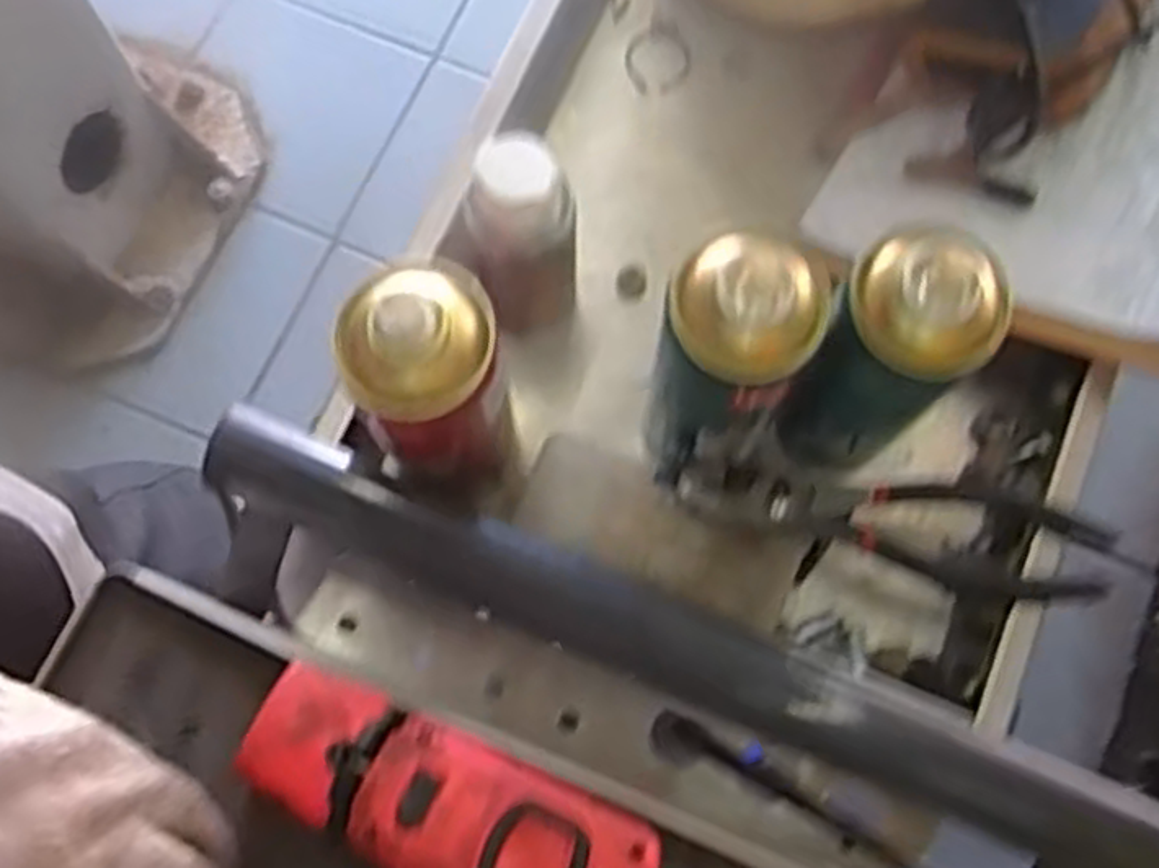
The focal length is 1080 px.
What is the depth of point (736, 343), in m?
0.443
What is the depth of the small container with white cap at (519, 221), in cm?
52.1
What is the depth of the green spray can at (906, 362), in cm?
48.4
